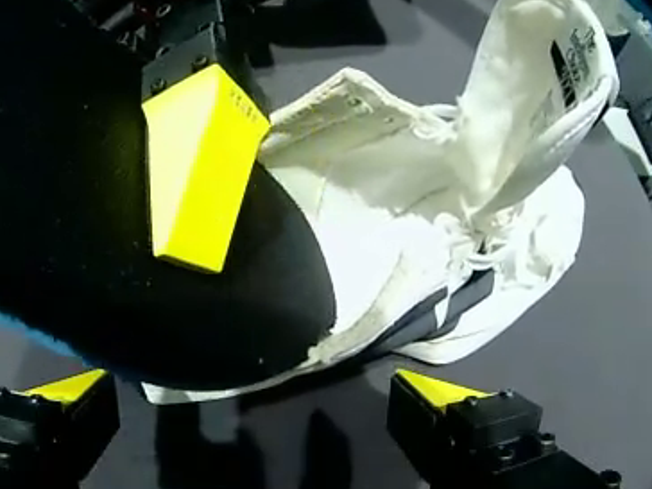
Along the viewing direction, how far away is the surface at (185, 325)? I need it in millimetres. about 70 millimetres
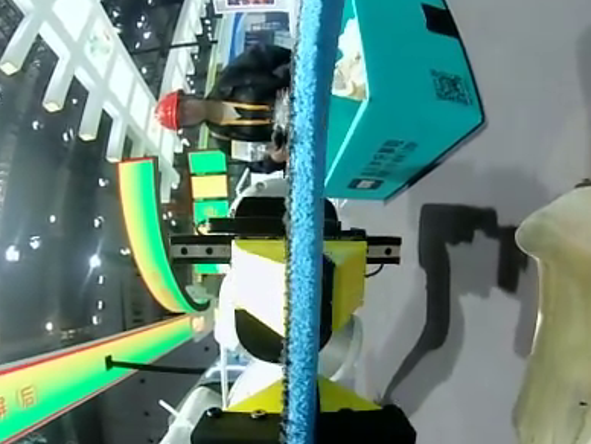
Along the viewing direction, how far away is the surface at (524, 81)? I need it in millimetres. about 231 millimetres
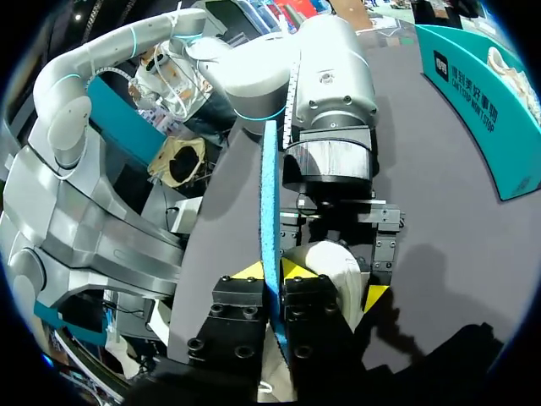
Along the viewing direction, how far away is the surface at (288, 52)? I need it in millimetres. about 181 millimetres
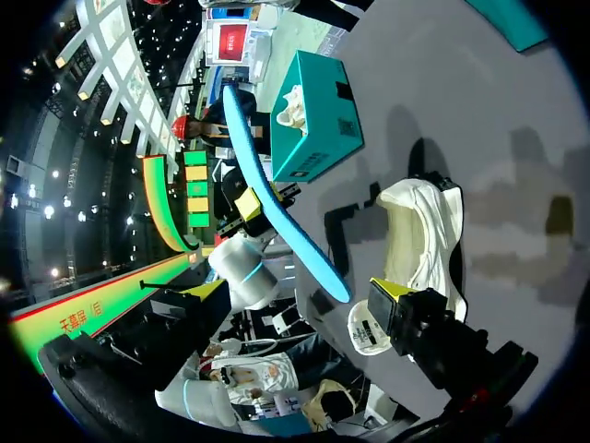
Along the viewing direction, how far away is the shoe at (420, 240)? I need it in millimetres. about 249 millimetres
